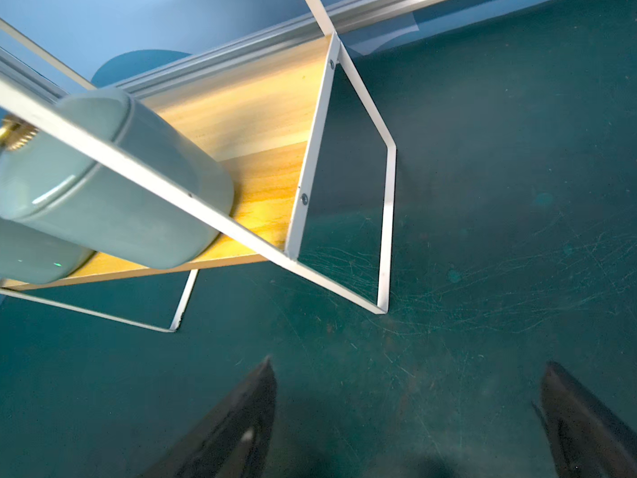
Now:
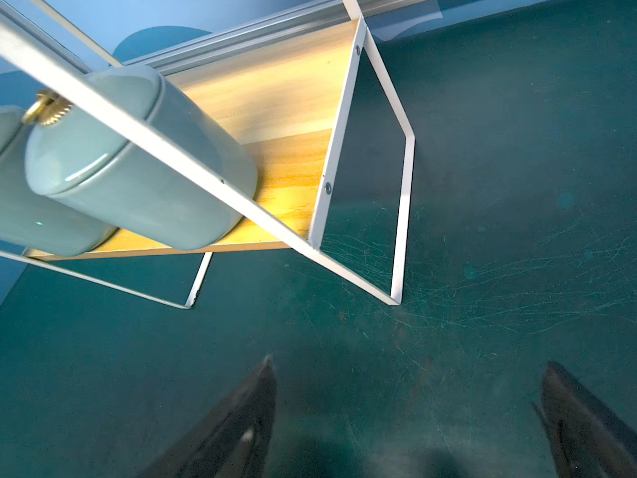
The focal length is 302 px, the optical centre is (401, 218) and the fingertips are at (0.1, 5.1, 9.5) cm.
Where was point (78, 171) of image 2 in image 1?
[45, 193]
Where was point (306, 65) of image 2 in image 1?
[282, 80]
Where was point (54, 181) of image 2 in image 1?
[21, 204]
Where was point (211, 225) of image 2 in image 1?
[188, 243]
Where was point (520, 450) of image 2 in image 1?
[511, 451]
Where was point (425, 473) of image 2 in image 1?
out of view
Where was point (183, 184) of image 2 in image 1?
[155, 202]
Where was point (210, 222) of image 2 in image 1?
[186, 240]
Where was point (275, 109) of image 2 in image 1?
[252, 125]
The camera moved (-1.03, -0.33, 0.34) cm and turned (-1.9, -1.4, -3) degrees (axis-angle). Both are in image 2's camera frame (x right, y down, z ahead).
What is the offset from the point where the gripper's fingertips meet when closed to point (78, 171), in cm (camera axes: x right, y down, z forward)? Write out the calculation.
Same point in image 1: (45, 193)
Lens distortion: small
With the camera's turn undone = (45, 193) rotated by (1.9, 1.4, 3) degrees = (63, 166)
Disparity in x = 63 - 78 = -15 px
Pixels from centre = 63 - 401 = -338 px
Depth = (focal length · move right - pixels from centre · move ahead) / disparity = (302 · (-1.03) - (-338) · 0.34) / (-15) = (-311.06 - (-114.92)) / (-15) = -196.14 / (-15) = 13.1 cm
Right of the camera ≈ -14.1 cm
Down from the camera ≈ -1.9 cm
From the fingertips = (right, down, depth) - fingertips = (-14.1, -1.9, 13.1) - (0.1, 5.1, 9.5) = (-14.2, -7.0, 3.6) cm
Would closing now pinch that exact spot? no
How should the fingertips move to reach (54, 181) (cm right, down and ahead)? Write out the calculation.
Same point in image 1: (21, 204)
Lens distortion: small
With the camera's turn undone = (21, 204) rotated by (1.9, 1.4, 3) degrees = (40, 175)
Disparity in x = 40 - 54 = -14 px
Pixels from centre = 40 - 401 = -361 px
Depth = (focal length · move right - pixels from centre · move ahead) / disparity = (302 · (-1.03) - (-361) · 0.34) / (-14) = (-311.06 - (-122.74)) / (-14) = -188.32 / (-14) = 13.5 cm
Right of the camera ≈ -15.6 cm
Down from the camera ≈ -1.5 cm
From the fingertips = (right, down, depth) - fingertips = (-15.6, -1.5, 13.5) - (0.1, 5.1, 9.5) = (-15.7, -6.6, 4.0) cm
Would closing now pinch that exact spot? no
